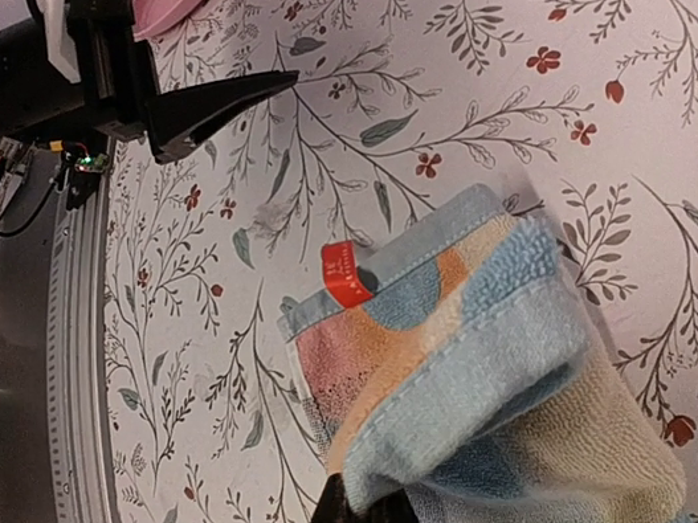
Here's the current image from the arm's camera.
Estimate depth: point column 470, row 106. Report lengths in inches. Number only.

8

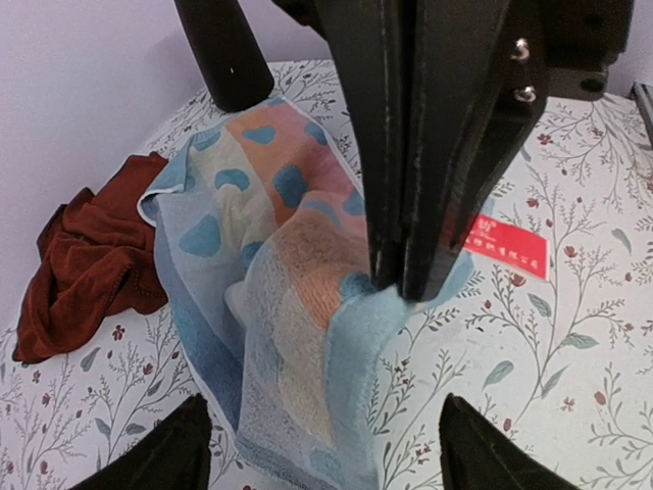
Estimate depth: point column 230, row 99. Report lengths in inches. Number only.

18

